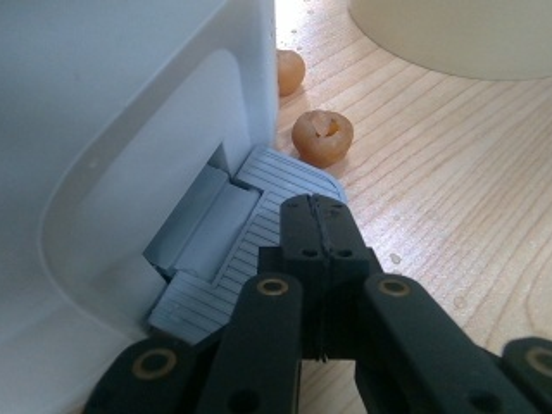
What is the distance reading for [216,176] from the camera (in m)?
0.117

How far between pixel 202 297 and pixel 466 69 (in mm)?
148

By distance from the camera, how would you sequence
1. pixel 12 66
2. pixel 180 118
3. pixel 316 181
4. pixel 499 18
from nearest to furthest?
pixel 12 66
pixel 180 118
pixel 316 181
pixel 499 18

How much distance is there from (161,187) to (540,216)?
4.87 inches

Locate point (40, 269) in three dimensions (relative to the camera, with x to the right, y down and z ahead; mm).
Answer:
(-41, 11, 65)

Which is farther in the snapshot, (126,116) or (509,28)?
(509,28)

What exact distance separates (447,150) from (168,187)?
0.355ft

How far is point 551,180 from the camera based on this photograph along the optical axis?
0.441 feet

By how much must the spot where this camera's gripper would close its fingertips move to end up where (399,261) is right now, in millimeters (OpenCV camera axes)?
(32, 10, 9)

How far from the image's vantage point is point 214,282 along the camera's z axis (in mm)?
94

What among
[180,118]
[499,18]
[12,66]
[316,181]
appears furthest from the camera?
[499,18]

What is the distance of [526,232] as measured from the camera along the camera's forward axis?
0.409 ft

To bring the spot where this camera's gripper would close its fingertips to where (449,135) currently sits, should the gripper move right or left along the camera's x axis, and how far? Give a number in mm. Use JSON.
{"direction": "right", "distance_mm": 60}

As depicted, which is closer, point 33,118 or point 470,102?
point 33,118

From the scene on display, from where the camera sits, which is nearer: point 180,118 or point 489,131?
point 180,118

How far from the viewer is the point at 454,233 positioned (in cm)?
12.6

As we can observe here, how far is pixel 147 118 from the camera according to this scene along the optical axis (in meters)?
0.074

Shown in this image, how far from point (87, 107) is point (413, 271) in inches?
4.04

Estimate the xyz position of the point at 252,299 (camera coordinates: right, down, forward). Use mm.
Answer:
(-4, 16, 66)

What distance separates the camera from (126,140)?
71 mm

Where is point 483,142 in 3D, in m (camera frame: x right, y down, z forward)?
(0.081, -0.025, 0.145)

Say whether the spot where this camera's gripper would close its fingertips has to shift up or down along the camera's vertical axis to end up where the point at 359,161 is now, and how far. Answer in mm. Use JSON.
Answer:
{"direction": "up", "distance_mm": 25}

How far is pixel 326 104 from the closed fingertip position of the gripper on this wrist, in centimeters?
7.3

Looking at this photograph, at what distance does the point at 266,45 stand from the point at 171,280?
7.1 centimetres

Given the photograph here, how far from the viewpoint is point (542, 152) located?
0.463 feet

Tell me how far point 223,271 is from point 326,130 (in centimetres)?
6.7

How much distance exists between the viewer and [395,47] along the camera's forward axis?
17.4 cm
